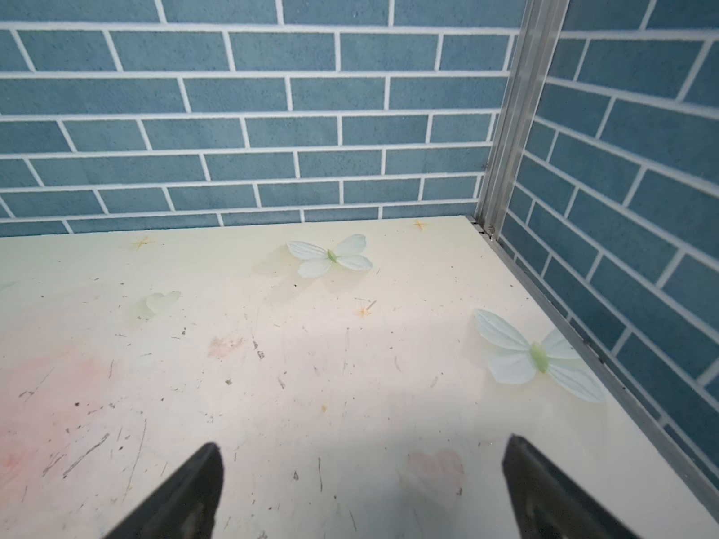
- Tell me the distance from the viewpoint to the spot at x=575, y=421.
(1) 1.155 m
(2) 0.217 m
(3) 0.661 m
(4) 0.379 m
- 2
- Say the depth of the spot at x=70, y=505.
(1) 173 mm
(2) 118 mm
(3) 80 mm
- 1
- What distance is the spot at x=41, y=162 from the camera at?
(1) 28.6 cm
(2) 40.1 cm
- 2
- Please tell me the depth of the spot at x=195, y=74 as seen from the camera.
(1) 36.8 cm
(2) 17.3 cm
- 1
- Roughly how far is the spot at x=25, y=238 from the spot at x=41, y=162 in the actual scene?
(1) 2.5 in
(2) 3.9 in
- 2
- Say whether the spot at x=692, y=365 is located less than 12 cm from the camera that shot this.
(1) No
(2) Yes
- 1
